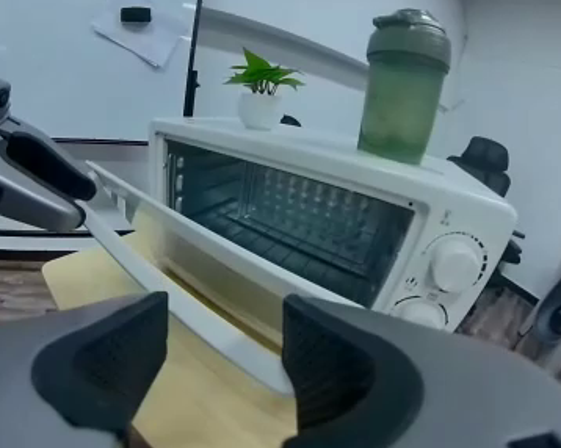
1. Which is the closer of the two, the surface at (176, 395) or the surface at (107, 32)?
the surface at (176, 395)
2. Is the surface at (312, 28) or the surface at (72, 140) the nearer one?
the surface at (72, 140)
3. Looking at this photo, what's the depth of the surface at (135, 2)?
19.8 inches
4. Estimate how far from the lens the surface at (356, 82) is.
63.2 inches
